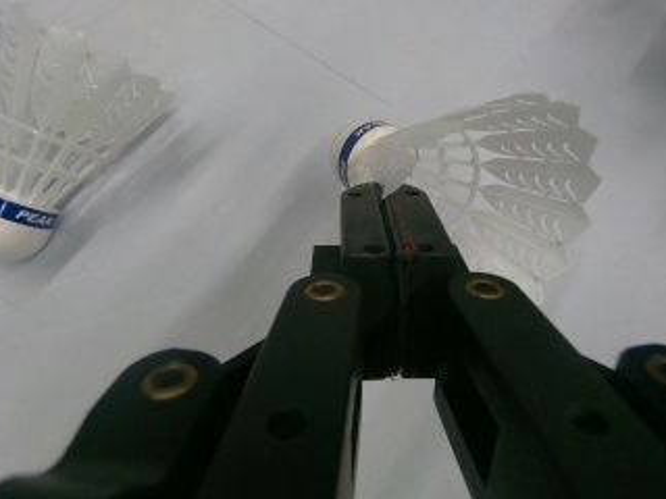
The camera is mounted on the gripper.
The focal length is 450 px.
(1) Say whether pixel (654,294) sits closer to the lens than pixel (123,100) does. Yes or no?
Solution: no
